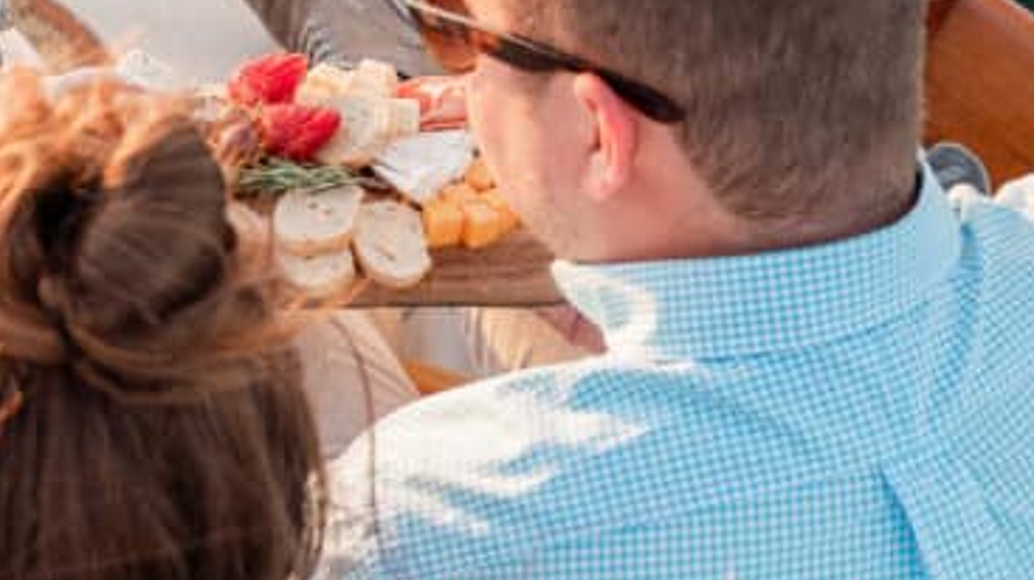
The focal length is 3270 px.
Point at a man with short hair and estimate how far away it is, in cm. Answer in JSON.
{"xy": [767, 404], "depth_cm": 143.2}
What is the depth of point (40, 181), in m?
1.145
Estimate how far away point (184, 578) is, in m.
1.165
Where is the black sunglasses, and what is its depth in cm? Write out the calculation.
Position in the image: (525, 57)
Edges: (404, 7), (680, 108)
Span in the image = sqrt((680 - 404)**2 + (108 - 7)**2) = 294 px
True span ~ 14.5 cm
Distance from the camera = focal length * true span / span in the image = 3270 * 14.5 / 294 = 161.3 cm
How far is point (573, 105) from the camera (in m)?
1.534
